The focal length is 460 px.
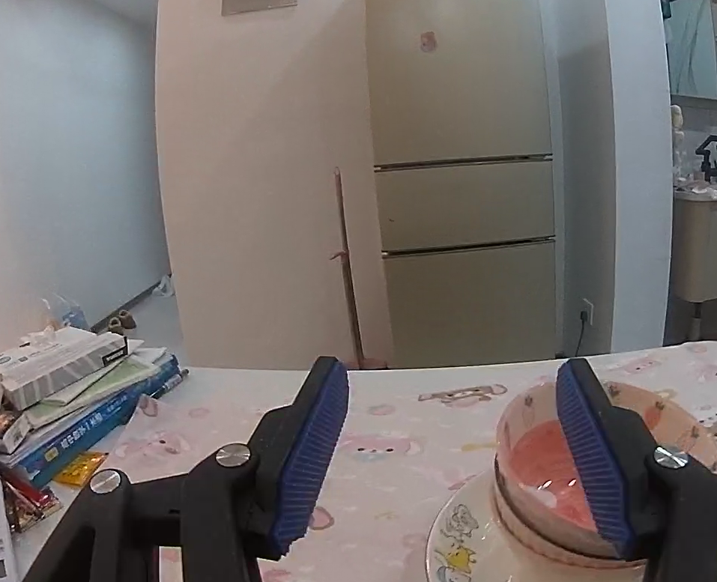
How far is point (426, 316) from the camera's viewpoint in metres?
1.351

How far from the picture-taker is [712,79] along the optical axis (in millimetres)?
1489

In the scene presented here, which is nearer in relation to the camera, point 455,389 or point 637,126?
point 455,389

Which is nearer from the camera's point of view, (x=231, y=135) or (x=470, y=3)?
(x=470, y=3)

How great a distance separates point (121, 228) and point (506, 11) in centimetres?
318.2

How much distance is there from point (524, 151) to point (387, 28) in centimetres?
53.1

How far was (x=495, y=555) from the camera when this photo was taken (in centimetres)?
24.4

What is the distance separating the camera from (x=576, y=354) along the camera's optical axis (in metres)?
1.759

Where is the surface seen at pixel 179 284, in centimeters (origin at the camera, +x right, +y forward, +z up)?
(-78.4, 190.3, 1.5)

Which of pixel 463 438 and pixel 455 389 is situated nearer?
pixel 463 438

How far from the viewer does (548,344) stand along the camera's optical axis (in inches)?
53.95

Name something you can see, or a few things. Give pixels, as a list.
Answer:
- pink bowls [539,485]

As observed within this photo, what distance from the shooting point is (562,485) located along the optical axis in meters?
0.228

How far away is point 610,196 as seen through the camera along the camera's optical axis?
4.384 feet

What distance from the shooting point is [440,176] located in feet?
4.060

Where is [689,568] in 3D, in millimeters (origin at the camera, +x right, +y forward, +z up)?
(43, 43, -41)

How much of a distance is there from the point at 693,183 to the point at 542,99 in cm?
76.6

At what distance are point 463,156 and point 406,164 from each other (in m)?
0.162
